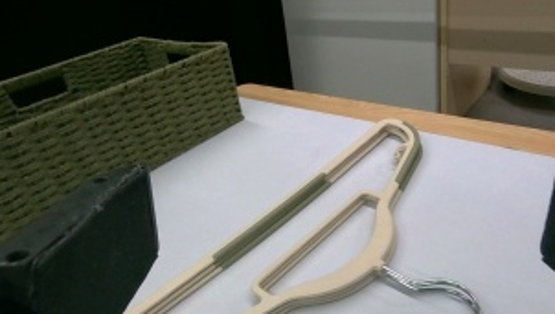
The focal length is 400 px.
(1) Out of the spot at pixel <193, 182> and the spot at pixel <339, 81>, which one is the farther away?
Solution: The spot at pixel <339, 81>.
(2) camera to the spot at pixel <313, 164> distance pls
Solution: 48 cm.
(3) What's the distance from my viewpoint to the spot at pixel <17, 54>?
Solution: 103 cm.
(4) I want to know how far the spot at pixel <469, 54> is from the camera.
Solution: 143 cm.
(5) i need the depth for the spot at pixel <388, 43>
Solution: 158 cm.
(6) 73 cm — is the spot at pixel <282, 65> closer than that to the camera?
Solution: No.
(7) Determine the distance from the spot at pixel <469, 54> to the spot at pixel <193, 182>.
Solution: 131 cm.
